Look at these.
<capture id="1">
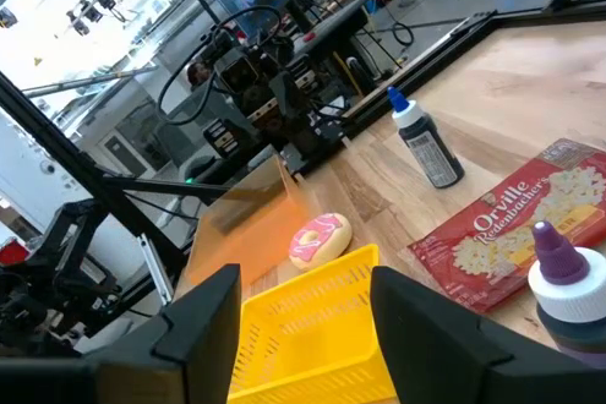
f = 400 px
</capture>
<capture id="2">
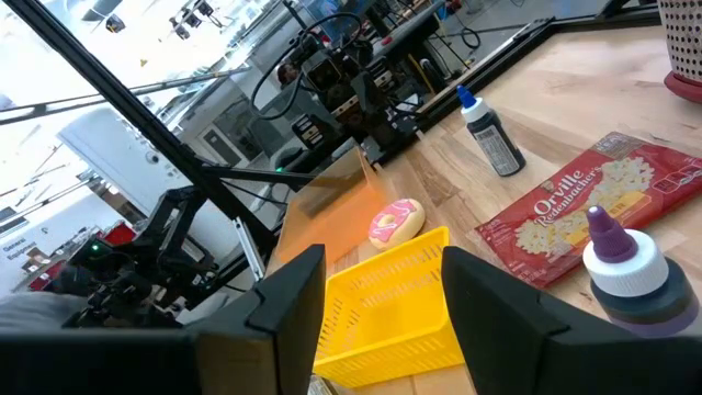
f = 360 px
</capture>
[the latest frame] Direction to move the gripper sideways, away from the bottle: left.
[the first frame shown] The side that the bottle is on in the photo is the right.
